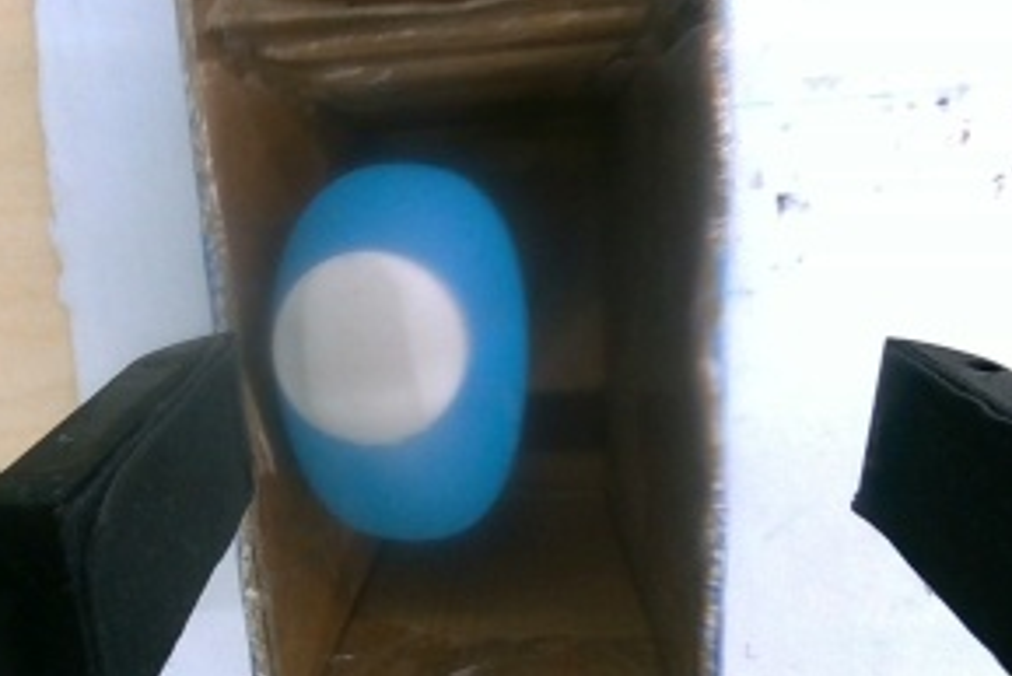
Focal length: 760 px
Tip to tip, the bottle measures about 74 millimetres.
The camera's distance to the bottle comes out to 124 millimetres.
